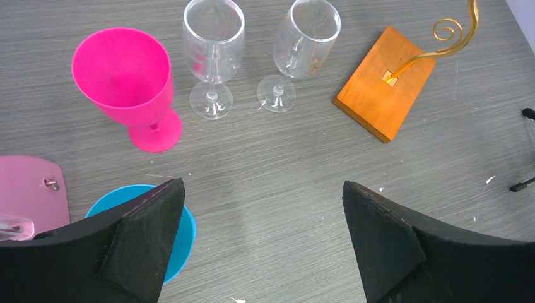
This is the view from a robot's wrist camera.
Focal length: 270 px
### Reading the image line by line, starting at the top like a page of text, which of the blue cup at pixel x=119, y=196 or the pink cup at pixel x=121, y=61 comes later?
the blue cup

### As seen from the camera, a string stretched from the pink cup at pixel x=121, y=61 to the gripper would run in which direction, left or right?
right

